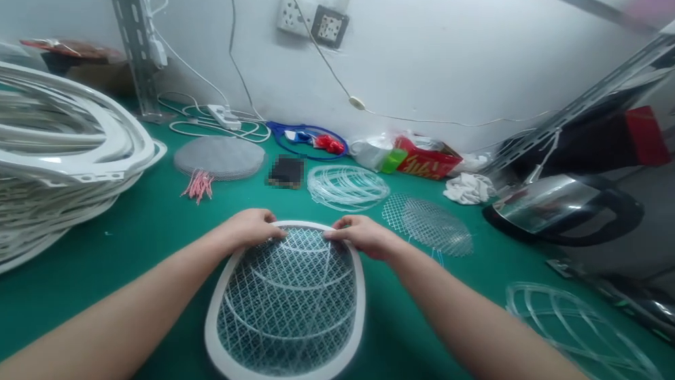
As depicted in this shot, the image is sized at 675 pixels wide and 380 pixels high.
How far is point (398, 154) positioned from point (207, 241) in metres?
0.593

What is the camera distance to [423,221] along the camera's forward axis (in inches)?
20.84

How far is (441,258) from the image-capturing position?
0.449m

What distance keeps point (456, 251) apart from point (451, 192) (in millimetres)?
310

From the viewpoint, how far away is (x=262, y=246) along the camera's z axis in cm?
30.7

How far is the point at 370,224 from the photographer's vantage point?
0.307m

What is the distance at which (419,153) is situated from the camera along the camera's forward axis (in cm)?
69.1

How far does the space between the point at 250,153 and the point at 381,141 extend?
378 mm

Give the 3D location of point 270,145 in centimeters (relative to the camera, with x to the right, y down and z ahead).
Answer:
(-19.3, -16.9, 59.2)

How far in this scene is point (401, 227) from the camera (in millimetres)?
489

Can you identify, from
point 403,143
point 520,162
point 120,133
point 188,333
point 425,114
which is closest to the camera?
point 188,333

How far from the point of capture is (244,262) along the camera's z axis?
28.1 centimetres

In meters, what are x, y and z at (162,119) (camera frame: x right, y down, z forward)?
(-0.472, -0.252, 0.529)

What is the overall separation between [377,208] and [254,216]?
32.0 centimetres

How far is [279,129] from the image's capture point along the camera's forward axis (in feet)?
2.259

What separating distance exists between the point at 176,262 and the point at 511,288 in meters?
0.541

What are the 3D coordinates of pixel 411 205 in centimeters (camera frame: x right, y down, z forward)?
(19.3, 5.1, 58.1)

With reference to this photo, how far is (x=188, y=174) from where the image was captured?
385mm

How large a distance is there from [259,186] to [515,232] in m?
0.679

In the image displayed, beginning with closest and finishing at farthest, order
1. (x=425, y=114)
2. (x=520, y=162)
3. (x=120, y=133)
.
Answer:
1. (x=120, y=133)
2. (x=425, y=114)
3. (x=520, y=162)

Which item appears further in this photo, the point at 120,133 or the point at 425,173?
the point at 425,173

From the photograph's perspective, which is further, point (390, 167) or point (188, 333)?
point (390, 167)
